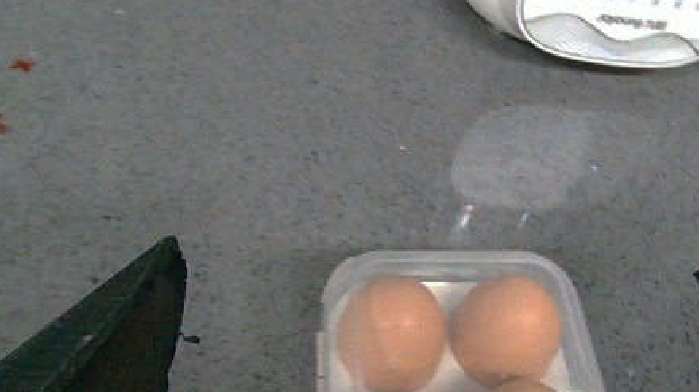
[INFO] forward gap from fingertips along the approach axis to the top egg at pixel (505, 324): 9.2 centimeters
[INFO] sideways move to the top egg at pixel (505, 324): 3.6 centimeters to the right
